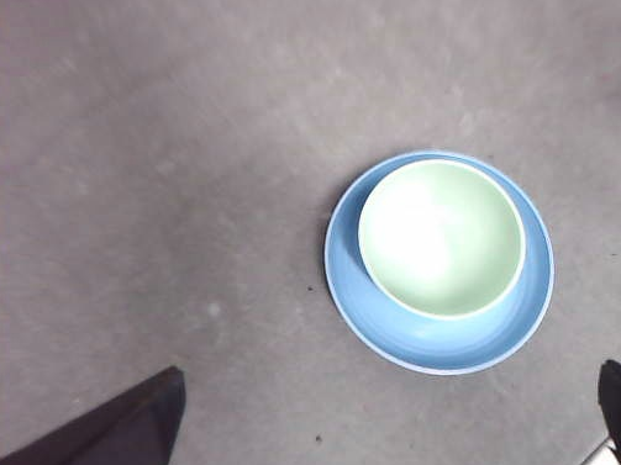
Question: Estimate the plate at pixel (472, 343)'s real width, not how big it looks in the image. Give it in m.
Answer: Around 0.199 meters across.

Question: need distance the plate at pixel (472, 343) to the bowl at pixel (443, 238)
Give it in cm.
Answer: It's about 9.6 centimeters.

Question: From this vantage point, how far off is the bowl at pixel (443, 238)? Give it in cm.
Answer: It's about 50.1 centimeters away.

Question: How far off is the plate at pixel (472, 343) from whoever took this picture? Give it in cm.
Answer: 47.4 centimeters from the camera.

